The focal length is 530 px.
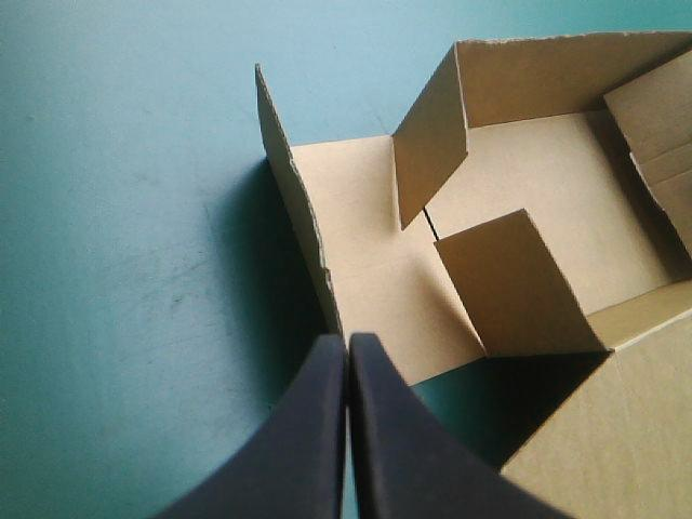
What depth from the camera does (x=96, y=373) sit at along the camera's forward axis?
274mm

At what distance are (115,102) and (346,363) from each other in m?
0.30

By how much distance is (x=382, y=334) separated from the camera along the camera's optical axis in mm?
332

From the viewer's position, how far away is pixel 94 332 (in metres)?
0.28

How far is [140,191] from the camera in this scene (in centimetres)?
32.2

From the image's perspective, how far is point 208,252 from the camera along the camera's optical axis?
12.71 inches

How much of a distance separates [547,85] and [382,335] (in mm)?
215

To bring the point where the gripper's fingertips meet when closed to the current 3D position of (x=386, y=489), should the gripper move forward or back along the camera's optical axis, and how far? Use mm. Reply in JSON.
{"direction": "back", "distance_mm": 56}

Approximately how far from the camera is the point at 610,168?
0.45 meters

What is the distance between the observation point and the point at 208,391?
11.46 inches

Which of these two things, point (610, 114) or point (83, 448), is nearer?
point (83, 448)

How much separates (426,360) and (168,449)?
0.16m

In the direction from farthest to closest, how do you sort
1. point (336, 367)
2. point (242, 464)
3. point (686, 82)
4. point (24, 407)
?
point (686, 82) > point (24, 407) > point (336, 367) > point (242, 464)

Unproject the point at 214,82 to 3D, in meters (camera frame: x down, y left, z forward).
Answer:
(-0.105, 0.088, 0.374)

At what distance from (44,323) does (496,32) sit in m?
0.46

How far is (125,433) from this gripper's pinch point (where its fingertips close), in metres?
0.20

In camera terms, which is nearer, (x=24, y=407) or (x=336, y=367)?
(x=336, y=367)

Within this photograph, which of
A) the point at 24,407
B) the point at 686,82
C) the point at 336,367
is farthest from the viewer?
the point at 686,82

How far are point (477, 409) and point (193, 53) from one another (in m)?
0.31

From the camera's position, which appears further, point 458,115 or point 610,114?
point 610,114

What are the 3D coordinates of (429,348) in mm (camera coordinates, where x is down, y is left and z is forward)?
(74, -56, 341)

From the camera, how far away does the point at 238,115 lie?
1.216 ft

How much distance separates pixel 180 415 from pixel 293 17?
0.31 metres

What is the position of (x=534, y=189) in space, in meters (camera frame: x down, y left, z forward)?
(-0.033, -0.148, 0.413)

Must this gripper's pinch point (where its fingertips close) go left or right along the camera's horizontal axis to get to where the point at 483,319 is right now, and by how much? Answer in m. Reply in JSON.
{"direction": "right", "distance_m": 0.087}

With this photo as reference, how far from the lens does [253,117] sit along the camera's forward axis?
0.38 meters

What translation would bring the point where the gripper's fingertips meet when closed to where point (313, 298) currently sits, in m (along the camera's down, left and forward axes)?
(0.010, 0.020, 0.216)
